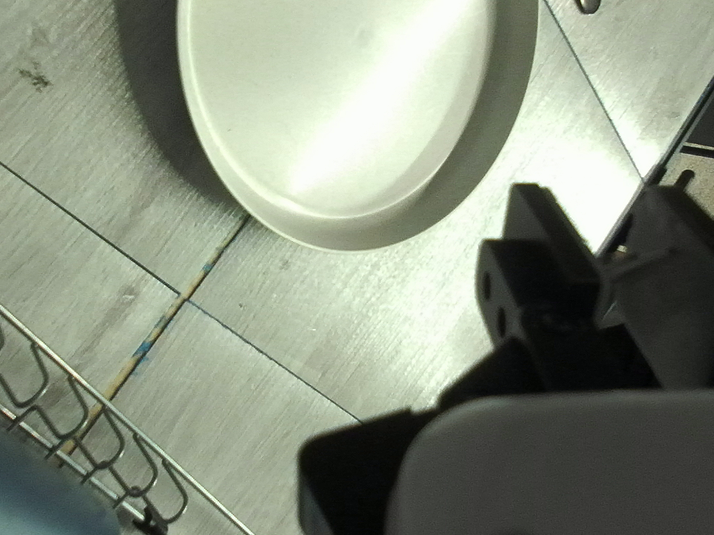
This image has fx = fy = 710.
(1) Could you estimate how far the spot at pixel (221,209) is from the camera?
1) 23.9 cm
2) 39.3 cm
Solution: 2)
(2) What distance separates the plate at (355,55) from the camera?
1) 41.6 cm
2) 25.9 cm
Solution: 1)
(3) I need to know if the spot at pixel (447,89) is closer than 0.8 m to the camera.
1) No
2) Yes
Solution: 2)
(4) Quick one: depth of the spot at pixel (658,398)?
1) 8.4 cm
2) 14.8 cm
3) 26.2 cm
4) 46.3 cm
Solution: 1)
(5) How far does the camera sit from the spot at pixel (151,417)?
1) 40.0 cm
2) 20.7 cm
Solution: 1)
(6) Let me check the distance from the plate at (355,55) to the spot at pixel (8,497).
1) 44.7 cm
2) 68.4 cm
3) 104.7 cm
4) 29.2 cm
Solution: 4)
